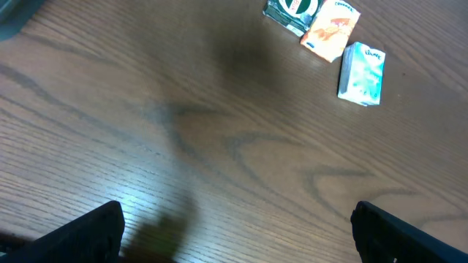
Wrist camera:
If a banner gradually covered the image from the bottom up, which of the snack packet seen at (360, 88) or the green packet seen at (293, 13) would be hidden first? the snack packet
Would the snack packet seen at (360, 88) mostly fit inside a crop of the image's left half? no
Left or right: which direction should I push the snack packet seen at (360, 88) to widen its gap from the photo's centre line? right
